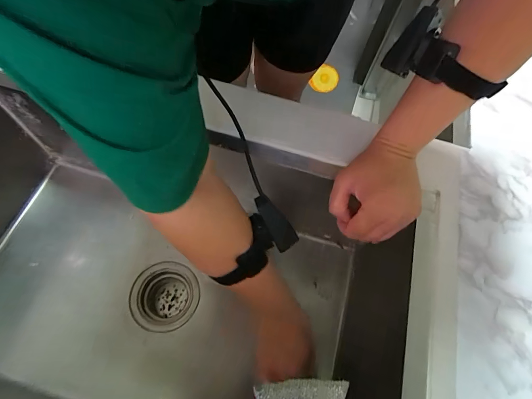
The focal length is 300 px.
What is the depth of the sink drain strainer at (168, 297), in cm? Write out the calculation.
Edge pixels: (128, 297), (200, 297)
Actual span ≈ 12.2 cm
Span in pixels = 200 − 128 = 72 px
Distance from the camera = focal length × actual span ÷ span in pixels = 300 × 12.2 ÷ 72 = 50.8 cm
